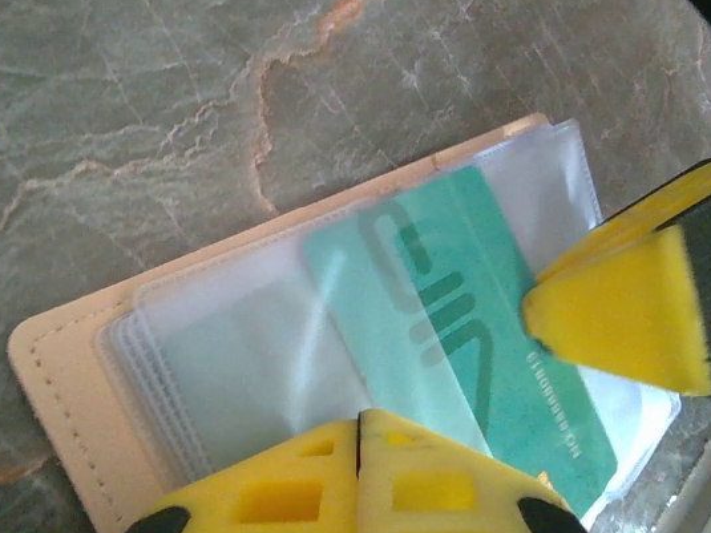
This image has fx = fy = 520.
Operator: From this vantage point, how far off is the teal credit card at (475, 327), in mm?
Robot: 122 mm
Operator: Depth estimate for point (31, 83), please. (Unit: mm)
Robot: 88 mm
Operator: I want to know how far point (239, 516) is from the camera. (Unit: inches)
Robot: 2.6 in
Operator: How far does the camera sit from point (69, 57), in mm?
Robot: 93 mm
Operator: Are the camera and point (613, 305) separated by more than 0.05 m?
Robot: yes
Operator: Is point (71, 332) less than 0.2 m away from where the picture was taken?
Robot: yes
